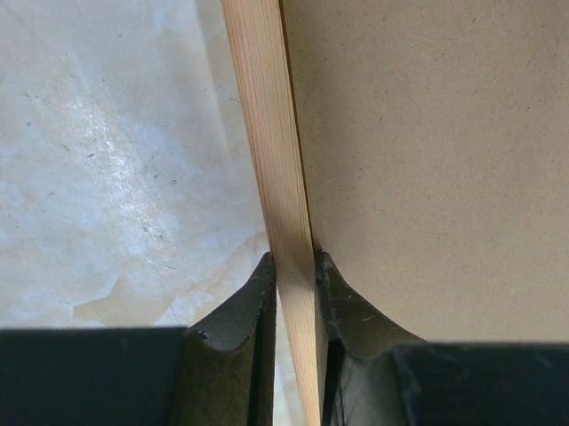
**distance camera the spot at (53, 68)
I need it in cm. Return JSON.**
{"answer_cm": 12.1}

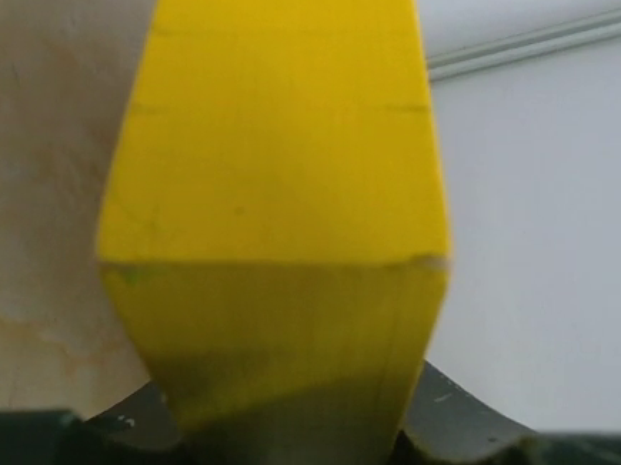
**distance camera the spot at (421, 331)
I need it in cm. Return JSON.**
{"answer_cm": 5.1}

